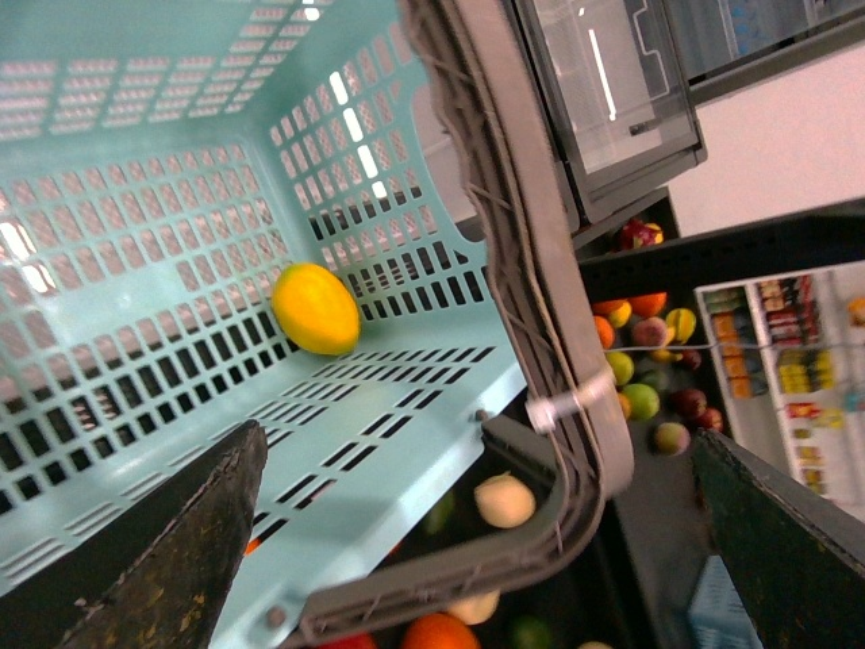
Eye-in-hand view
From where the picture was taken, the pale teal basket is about 36.7 centimeters away.
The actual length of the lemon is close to 8.0 centimeters.
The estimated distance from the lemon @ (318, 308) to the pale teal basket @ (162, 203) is 12.7 centimeters.
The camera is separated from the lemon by 39.1 centimeters.
